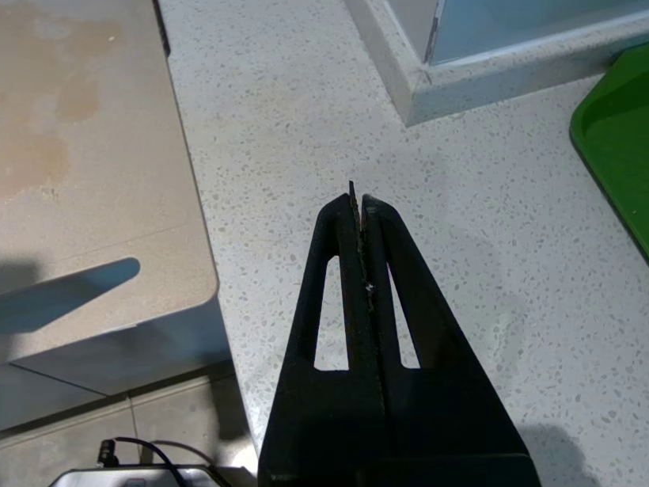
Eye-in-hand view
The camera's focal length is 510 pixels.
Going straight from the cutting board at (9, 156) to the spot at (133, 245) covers 13.1 centimeters.
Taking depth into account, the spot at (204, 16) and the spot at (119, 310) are 27.1 centimeters apart.
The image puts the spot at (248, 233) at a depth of 36.0 centimeters.
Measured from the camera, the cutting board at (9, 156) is 38.2 centimeters away.
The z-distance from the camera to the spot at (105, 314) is 33.4 centimeters.
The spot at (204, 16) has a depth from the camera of 44.6 centimeters.
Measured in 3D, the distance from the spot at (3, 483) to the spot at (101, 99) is 102.4 centimeters.
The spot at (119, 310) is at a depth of 33.5 centimeters.
